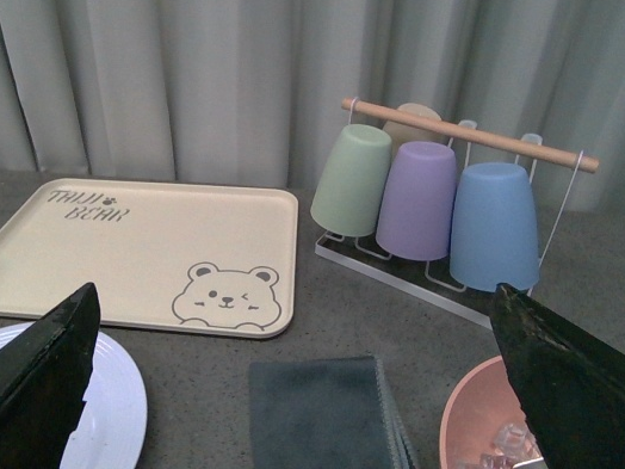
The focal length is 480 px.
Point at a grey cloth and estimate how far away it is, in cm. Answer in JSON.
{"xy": [323, 414], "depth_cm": 38.1}
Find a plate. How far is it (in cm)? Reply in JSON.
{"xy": [106, 439], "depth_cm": 35.7}
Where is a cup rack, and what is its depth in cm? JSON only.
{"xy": [360, 254], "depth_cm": 56.0}
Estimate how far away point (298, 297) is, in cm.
51.5
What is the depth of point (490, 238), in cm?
42.1
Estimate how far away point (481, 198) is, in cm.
42.1
